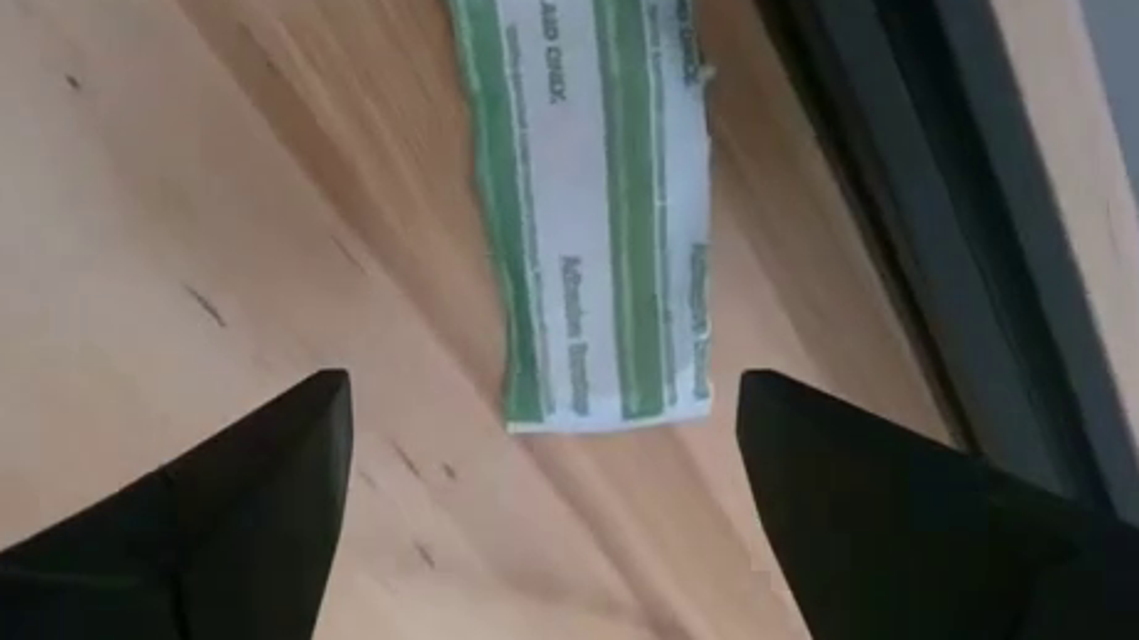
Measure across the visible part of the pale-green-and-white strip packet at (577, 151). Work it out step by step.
True size ≈ 3.3 cm
Opposite edges: (475, 158), (709, 144)
Apparent size = √((709 - 475)² + (158 - 144)²) = 234 px
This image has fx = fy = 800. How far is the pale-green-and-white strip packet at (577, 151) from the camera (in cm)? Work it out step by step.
Depth = focal length × true size / apparent size = 800 × 3.3 / 234 = 11.3 cm
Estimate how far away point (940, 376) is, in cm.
13.3
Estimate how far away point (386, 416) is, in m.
0.13
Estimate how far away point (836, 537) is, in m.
0.08
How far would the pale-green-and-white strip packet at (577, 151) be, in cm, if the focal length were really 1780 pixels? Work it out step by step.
Depth = focal length × true size / apparent size = 1780 × 3.3 / 234 = 25.1 cm
